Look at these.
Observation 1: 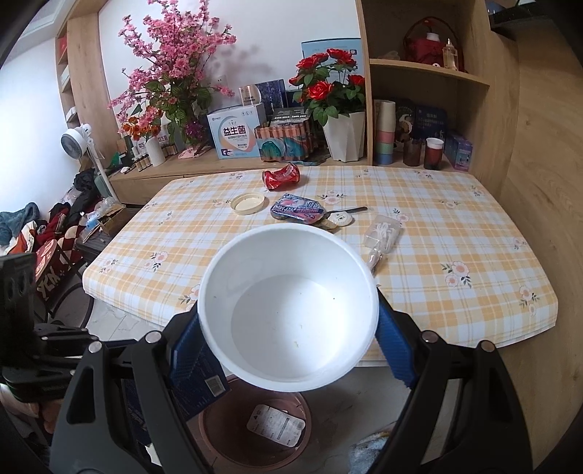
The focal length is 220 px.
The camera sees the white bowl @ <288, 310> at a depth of 12.5 cm.
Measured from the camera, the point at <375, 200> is 52.5 cm away.
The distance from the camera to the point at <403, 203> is 50.3 cm.
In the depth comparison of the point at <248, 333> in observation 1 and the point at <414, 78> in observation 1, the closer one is the point at <248, 333> in observation 1.
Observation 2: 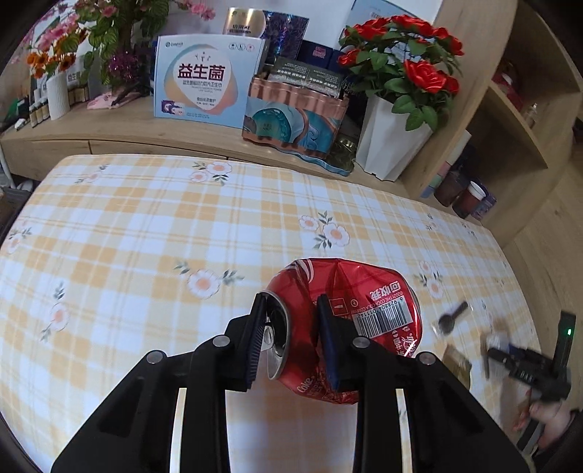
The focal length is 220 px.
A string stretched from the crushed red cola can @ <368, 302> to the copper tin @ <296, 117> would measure 39.1 cm.
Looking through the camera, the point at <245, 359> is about 7.0 cm away.
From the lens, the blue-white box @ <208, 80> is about 39.4 cm away.
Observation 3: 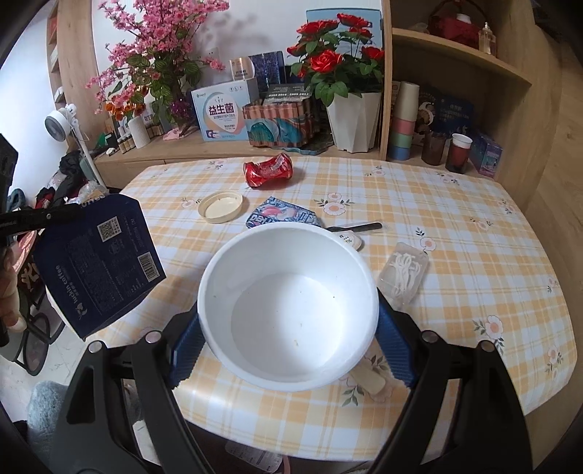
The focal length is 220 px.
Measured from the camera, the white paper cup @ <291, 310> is 12.6 cm away.
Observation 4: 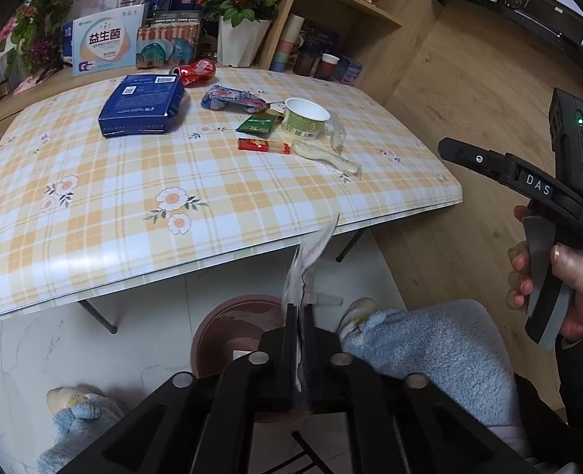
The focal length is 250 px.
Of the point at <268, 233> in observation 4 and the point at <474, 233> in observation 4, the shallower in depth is the point at <268, 233> in observation 4.
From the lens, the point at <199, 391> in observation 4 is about 6.4 cm away.
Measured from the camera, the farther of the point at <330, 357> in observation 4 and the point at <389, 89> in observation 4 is the point at <389, 89> in observation 4.
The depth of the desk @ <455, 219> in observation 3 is 35.4 cm.
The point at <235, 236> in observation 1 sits 48.8 cm from the camera.
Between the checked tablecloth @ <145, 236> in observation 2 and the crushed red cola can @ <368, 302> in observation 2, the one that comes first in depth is the crushed red cola can.
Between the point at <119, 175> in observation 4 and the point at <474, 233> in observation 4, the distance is 87.2 cm.
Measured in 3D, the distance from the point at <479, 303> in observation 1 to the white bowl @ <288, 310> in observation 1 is 35.2 cm.
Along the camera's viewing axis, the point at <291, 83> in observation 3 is 68.5 cm out.
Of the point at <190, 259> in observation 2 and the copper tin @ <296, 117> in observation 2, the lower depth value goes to the point at <190, 259> in observation 2.
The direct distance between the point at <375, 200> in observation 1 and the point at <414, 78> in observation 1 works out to 68.6 cm.
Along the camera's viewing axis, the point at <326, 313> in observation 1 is 12.0 cm out.
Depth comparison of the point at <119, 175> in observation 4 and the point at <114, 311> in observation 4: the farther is the point at <114, 311> in observation 4.
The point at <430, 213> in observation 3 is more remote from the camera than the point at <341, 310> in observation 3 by 25.2 cm.
